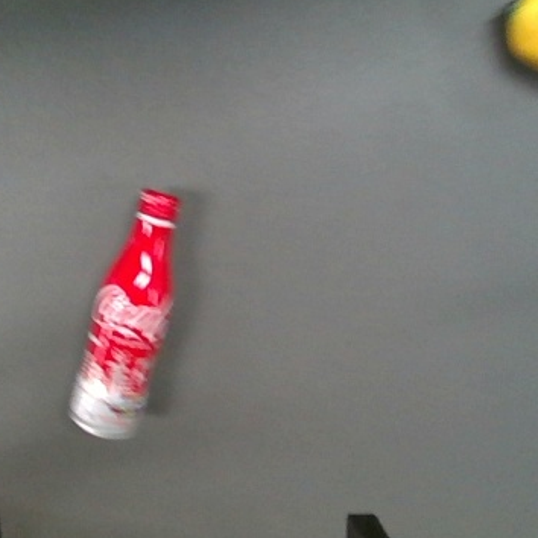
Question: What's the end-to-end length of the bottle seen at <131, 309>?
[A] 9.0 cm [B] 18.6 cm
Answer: B

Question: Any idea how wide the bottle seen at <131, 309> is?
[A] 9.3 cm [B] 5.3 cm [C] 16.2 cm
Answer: B

